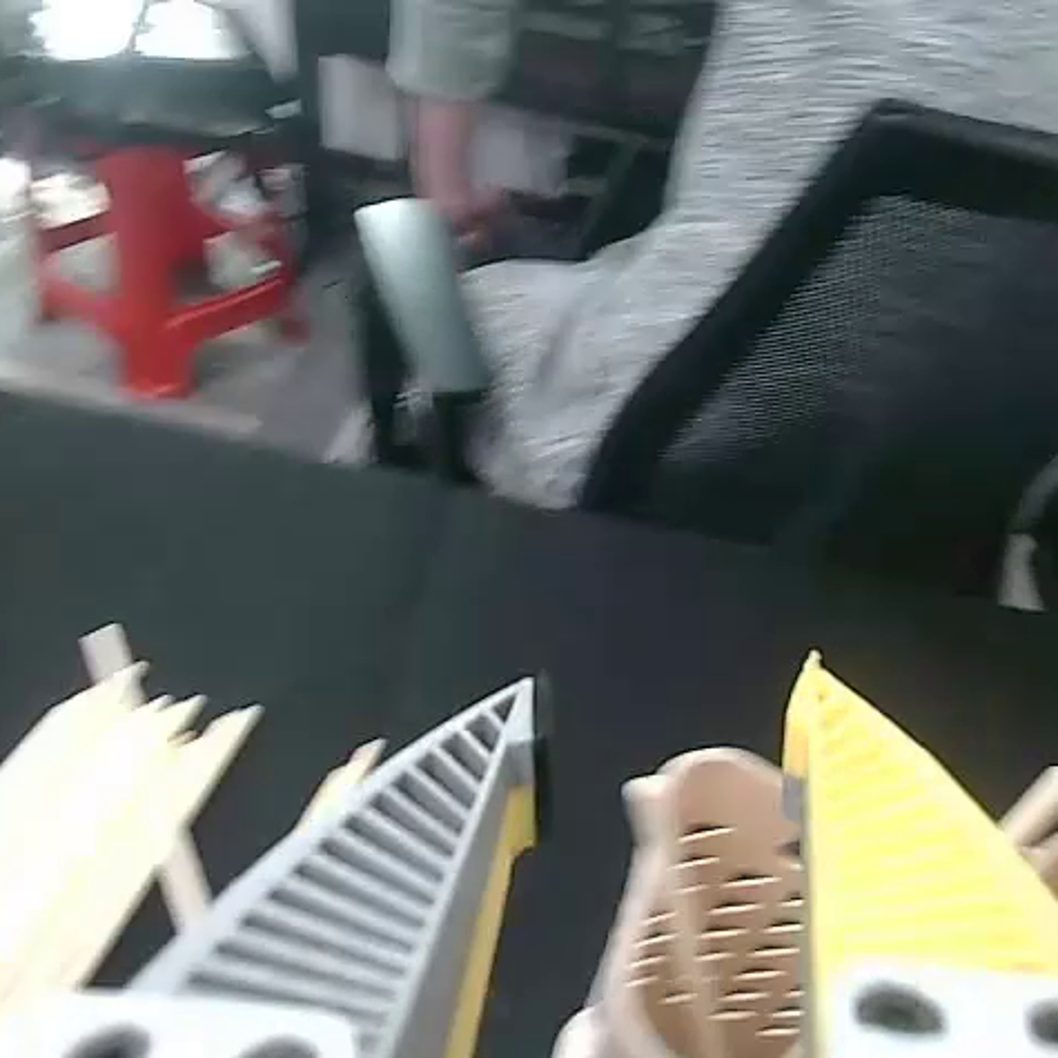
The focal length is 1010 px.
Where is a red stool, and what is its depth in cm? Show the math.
Location: (136, 317)
Edges: (45, 320), (272, 211)
Size in pixels = sqrt((272 - 45)^2 + (320 - 211)^2) = 252 px
True size: about 39.4 cm
Depth = focal length * true size / size in pixels = 1010 * 39.4 / 252 = 157.9 cm
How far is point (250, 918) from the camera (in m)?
0.084
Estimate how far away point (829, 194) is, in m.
0.460
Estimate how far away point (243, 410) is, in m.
1.490
